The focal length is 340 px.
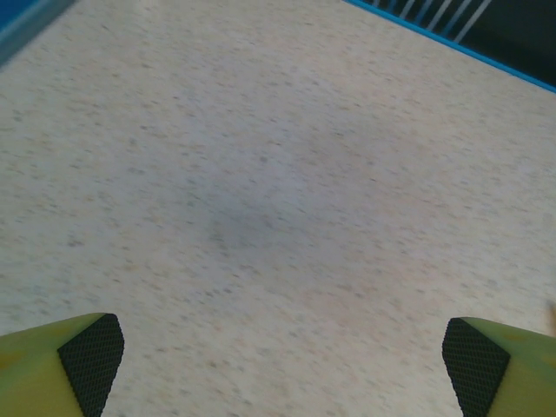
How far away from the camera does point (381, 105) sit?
33.3cm

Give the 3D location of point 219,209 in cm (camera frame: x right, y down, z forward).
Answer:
(-4.4, 0.1, 25.6)

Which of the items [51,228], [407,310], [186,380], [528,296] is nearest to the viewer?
[186,380]

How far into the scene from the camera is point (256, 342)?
0.22 meters

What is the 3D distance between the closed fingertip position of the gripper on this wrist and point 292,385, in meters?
0.14

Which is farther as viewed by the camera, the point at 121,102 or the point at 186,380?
the point at 121,102

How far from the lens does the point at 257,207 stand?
0.26 meters

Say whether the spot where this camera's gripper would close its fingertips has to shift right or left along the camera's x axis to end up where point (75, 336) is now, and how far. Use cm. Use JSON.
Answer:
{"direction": "left", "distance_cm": 4.7}

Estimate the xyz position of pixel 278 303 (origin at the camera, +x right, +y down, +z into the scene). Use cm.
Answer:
(0.0, 6.6, 23.4)

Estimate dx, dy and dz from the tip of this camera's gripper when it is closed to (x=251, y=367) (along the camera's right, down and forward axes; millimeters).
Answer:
(-18, 68, 121)

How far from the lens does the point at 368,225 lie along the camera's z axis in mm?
274

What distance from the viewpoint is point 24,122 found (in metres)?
0.26

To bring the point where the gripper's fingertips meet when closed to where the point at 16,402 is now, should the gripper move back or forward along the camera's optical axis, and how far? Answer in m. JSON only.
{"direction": "back", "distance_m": 0.034}

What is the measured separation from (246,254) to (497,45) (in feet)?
1.33

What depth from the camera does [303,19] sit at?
0.37m

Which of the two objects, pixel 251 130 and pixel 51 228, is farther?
pixel 251 130

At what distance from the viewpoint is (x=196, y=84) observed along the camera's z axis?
302 millimetres

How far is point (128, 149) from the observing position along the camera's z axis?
26.3 centimetres

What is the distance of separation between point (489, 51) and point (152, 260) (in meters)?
0.46

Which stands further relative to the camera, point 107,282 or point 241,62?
point 241,62

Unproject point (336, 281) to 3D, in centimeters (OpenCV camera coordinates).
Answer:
(4.3, 5.4, 24.9)

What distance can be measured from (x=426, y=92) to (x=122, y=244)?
0.32m

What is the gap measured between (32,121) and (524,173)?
0.44 meters

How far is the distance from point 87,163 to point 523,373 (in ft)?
0.90

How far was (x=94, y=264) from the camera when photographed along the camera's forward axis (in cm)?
22.3

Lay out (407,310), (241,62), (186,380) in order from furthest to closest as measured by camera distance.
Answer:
(241,62) → (407,310) → (186,380)

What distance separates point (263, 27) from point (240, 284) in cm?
26.8
